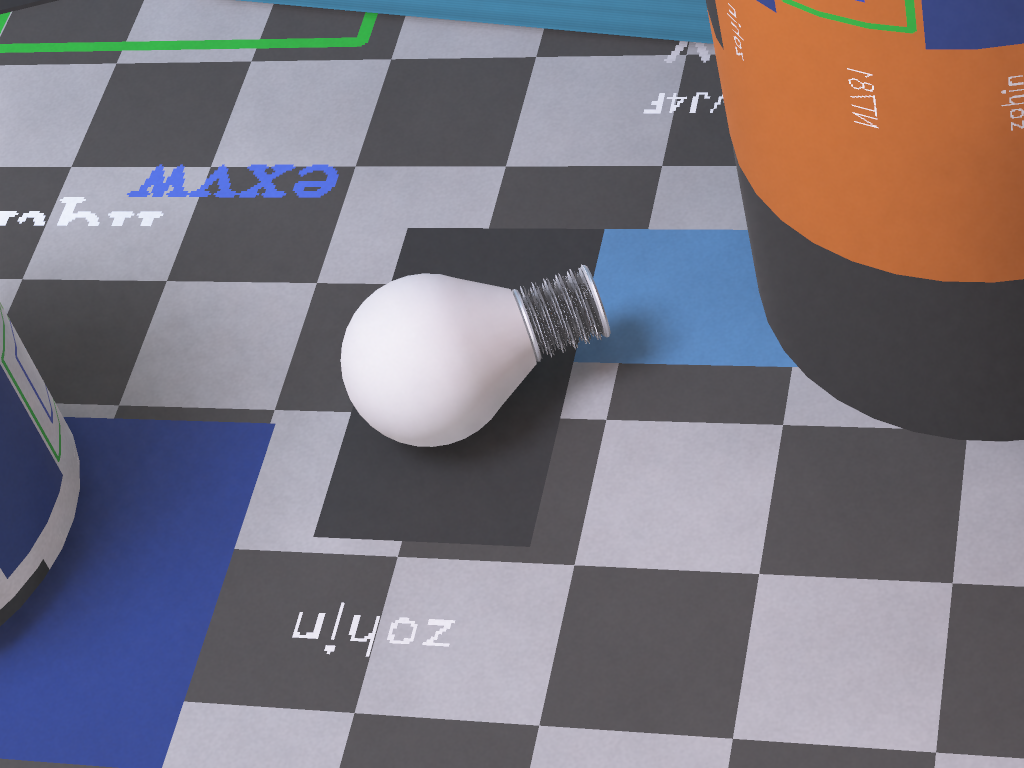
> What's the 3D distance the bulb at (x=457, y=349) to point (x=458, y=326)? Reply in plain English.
About 4 millimetres.
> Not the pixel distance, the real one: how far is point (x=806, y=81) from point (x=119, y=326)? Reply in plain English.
Just about 164 millimetres.
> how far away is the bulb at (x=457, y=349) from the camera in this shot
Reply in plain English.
Around 394 millimetres.
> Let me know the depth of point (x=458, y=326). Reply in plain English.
It's about 395 millimetres away.
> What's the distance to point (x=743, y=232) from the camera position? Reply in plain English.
That's 433 millimetres.
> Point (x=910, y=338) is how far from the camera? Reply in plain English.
It's 376 millimetres away.
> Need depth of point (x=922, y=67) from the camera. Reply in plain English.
Approximately 329 millimetres.
